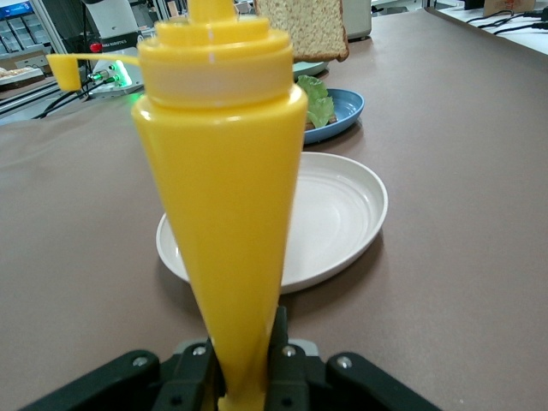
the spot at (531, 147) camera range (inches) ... 13
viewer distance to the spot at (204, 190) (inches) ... 3
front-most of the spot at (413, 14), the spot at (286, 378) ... spot at (286, 378)
